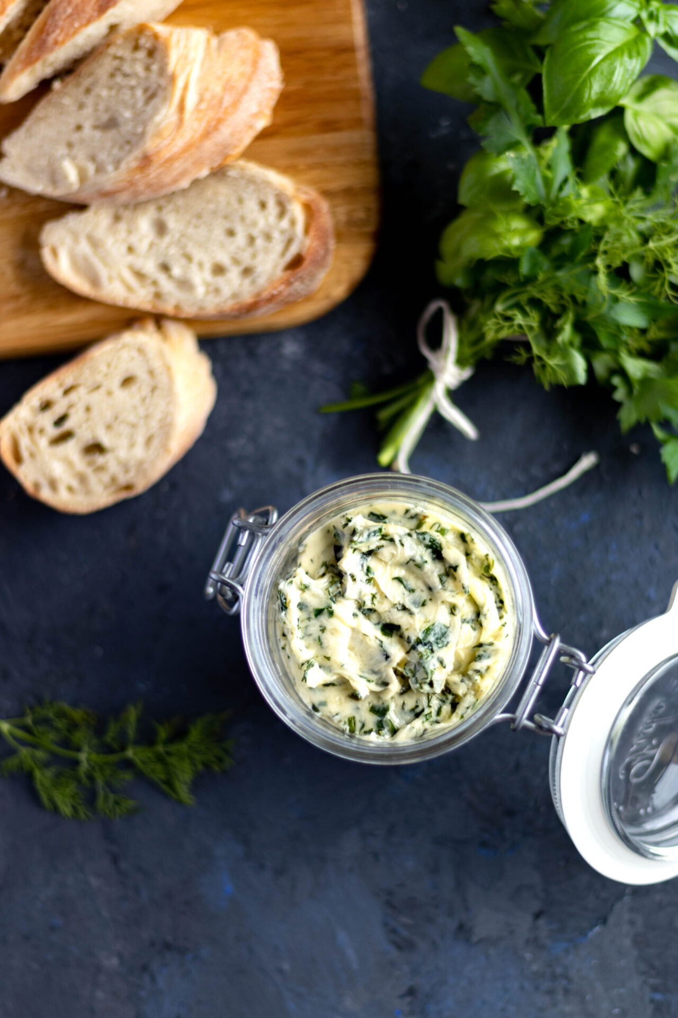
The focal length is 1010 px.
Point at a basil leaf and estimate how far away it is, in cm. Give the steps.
Position in the image: (462, 61)
Edges: (421, 81), (533, 50)
Span in pixels = √((533 − 421)² + (81 − 50)²) = 116 px
Real span ≈ 3.7 cm
Depth = focal length × real span ÷ span in pixels = 1010 × 3.7 ÷ 116 = 32.2 cm
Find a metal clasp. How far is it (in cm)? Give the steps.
Position in the image: (540, 680)
Edges: (532, 731), (565, 643)
Span in pixels = √((565 − 532)² + (731 − 643)²) = 94 px
Real span ≈ 3.0 cm
Depth = focal length × real span ÷ span in pixels = 1010 × 3.0 ÷ 94 = 32.2 cm
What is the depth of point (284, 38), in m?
0.353
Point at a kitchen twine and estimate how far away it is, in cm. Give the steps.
Position in the image: (458, 419)
Edges: (418, 325), (538, 500)
Span in pixels = √((538 − 418)² + (500 − 325)²) = 212 px
Real span ≈ 7.7 cm
Depth = focal length × real span ÷ span in pixels = 1010 × 7.7 ÷ 212 = 36.7 cm
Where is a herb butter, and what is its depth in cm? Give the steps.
Position in the image: (393, 622)
Edges: (355, 510), (430, 732)
Span in pixels = √((430 − 355)² + (732 − 510)²) = 234 px
Real span ≈ 6.9 cm
Depth = focal length × real span ÷ span in pixels = 1010 × 6.9 ÷ 234 = 29.8 cm
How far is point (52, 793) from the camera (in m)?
0.384
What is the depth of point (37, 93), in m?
0.363
